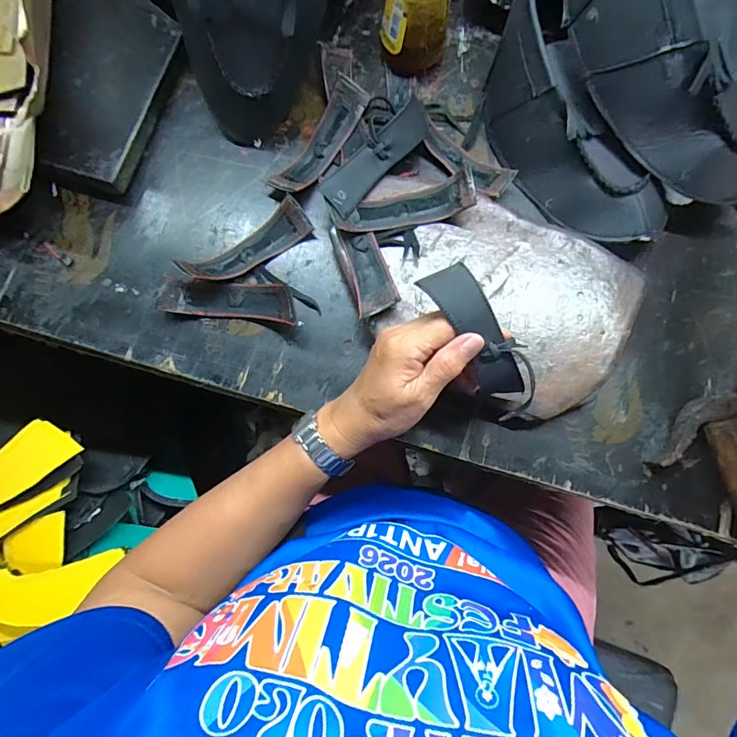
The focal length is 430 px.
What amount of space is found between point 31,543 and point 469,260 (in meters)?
0.578

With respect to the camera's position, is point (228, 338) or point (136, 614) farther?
point (228, 338)

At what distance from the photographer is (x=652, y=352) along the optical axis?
15.08 inches

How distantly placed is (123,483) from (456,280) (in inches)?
18.32

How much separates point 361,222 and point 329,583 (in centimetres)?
28.3

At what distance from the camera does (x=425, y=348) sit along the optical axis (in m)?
0.299

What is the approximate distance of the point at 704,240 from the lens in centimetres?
40.0

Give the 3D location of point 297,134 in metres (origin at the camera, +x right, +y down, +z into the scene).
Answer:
(-0.070, -0.230, 0.422)

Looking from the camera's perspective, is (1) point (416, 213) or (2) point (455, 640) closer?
(2) point (455, 640)

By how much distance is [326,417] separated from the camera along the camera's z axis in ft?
1.108

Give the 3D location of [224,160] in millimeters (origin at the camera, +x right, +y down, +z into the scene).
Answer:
(-138, -200, 414)

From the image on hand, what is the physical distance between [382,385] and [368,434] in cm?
4.4

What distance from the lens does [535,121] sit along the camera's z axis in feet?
1.242

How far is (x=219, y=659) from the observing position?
204 millimetres

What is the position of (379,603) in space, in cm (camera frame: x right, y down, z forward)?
(0.6, 13.2, 24.2)

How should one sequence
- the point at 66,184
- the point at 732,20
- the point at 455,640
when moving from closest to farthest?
the point at 455,640 < the point at 732,20 < the point at 66,184

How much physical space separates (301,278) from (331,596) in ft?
0.870

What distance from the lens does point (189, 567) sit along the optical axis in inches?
12.71

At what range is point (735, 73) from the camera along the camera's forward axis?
1.111 ft

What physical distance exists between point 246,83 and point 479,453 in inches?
14.77

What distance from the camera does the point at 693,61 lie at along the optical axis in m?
0.317

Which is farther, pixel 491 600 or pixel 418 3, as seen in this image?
pixel 418 3

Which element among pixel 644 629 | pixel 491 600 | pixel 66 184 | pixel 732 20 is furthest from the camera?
pixel 644 629
